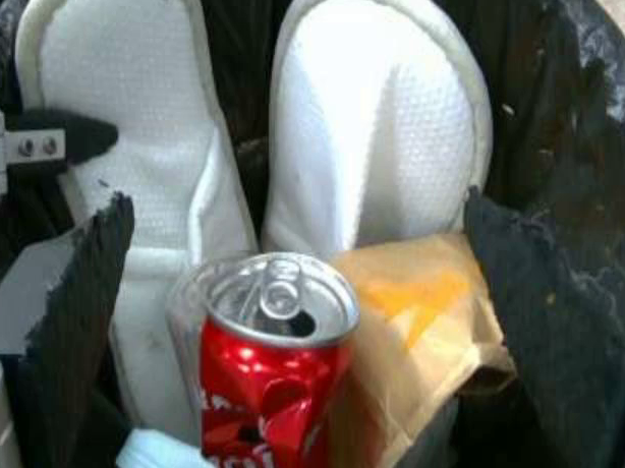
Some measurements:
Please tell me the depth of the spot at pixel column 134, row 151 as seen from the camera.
220 mm.
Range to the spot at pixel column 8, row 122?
180 mm.
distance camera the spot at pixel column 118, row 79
203 mm.
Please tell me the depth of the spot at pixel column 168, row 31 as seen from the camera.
202 mm.
